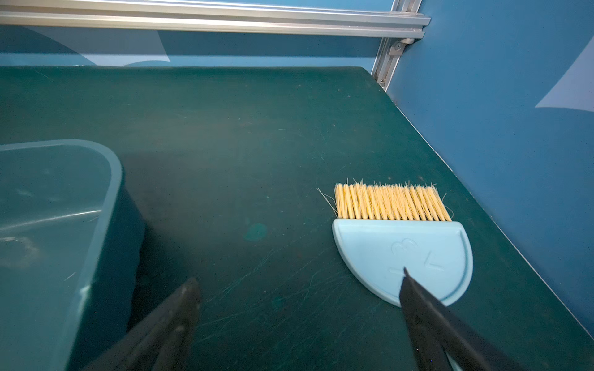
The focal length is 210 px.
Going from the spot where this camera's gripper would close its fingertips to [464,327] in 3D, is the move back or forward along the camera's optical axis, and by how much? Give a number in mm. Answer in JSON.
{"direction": "back", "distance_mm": 32}

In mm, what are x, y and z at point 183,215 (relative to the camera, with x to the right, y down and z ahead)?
(-103, 34, 188)

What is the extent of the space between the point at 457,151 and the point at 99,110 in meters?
0.50

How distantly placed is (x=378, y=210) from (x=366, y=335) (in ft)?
0.34

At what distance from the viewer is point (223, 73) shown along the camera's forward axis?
0.37 m

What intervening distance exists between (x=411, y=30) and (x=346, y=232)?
1.138 ft

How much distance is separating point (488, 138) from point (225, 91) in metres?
0.38

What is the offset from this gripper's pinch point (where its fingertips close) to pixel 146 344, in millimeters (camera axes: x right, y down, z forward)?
(-47, -7, -37)

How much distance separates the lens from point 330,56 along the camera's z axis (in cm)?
40.1

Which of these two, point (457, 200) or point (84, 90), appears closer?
point (457, 200)

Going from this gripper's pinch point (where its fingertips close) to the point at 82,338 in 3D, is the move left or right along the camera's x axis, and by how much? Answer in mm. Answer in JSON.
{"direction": "left", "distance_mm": 91}

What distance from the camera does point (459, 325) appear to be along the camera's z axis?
62 mm

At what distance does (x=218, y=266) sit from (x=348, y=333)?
106 mm

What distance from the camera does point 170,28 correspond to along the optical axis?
29.7cm

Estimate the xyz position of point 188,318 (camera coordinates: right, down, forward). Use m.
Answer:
(-0.040, 0.049, 0.076)

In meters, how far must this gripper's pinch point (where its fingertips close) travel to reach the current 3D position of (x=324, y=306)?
0.07

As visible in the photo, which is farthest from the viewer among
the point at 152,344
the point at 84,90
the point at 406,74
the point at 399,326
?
the point at 406,74

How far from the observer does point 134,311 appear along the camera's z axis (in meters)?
0.14

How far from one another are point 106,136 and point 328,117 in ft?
0.92

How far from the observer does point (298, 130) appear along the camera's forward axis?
286mm

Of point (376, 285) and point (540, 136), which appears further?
point (540, 136)

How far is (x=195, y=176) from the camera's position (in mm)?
217

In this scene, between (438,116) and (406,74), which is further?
(406,74)

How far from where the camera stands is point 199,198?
0.20m

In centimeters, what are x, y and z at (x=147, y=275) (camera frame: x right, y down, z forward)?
(-11.1, 6.9, 15.4)

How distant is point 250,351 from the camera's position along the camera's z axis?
134mm

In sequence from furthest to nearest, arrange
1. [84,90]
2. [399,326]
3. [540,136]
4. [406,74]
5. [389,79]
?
[389,79] → [406,74] → [84,90] → [540,136] → [399,326]
